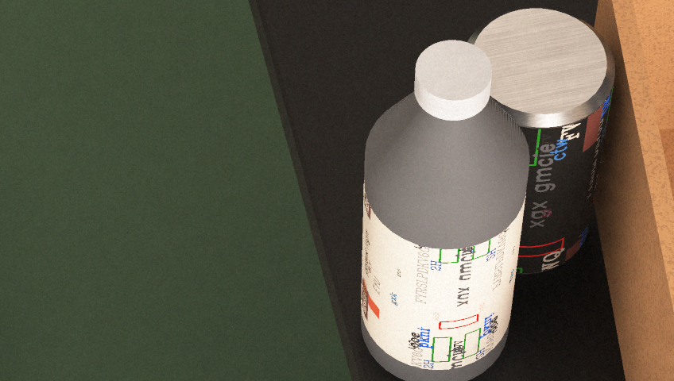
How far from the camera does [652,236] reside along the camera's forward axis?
0.923 metres

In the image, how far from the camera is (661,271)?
91.0 cm

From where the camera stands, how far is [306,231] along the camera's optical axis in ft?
5.916

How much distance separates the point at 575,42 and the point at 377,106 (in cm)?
15.8

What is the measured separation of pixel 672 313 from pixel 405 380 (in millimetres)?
160

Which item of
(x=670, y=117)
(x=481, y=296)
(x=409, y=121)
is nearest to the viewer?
(x=409, y=121)

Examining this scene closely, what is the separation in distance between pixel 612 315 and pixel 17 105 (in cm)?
94.1

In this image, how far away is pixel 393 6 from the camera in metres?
1.135

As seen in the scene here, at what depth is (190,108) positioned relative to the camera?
6.148 feet

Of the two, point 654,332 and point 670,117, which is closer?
point 654,332

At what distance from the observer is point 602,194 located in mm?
1041

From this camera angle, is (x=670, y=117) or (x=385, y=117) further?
(x=670, y=117)

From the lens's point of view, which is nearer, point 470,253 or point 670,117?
point 470,253

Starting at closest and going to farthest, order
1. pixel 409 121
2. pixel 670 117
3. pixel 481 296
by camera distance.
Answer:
pixel 409 121 → pixel 481 296 → pixel 670 117

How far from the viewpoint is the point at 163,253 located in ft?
5.873

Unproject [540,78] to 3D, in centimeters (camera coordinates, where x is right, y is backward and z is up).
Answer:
(8.7, -95.4, 4.8)

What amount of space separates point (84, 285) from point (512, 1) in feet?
2.357

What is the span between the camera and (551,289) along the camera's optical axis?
1038mm

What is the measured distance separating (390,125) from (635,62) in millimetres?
124

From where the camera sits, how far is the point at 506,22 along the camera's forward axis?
97.2 centimetres

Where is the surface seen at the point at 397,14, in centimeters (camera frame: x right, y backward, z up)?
(3.0, -113.2, 8.9)

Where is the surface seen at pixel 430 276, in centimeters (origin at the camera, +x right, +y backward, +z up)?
(3.9, -93.4, -3.6)

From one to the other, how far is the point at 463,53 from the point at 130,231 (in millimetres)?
953
